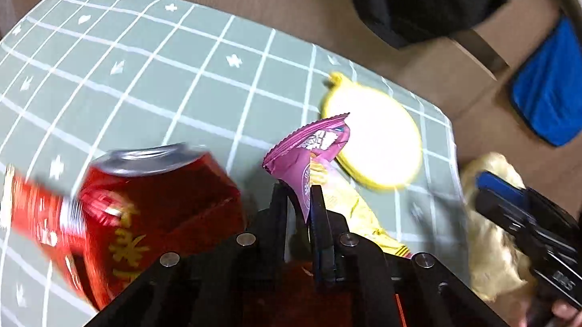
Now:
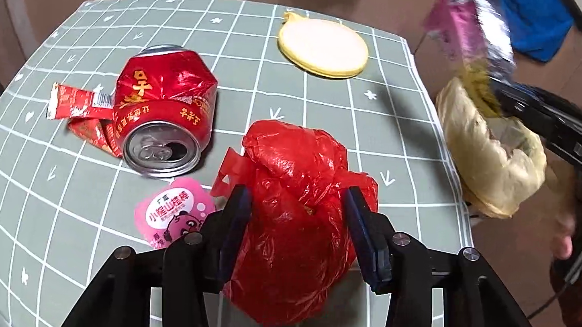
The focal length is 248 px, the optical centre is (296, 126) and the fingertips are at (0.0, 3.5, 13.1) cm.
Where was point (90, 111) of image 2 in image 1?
[58, 238]
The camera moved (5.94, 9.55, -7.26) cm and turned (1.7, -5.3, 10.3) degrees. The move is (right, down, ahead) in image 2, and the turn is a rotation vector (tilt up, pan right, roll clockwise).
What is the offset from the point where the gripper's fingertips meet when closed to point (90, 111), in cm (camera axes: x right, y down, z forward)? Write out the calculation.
Match in image 1: (58, 238)
Lens distortion: too large to triangulate
Depth by eye ≈ 14.8 cm
Right of the camera ≈ -16.6 cm
Down from the camera ≈ -1.2 cm
Offset = (right, down, depth) - fingertips = (-16.6, -1.2, 14.8) - (0.0, 3.5, 13.1) = (-16.6, -4.7, 1.7) cm
Is that point where the fingertips would close? no
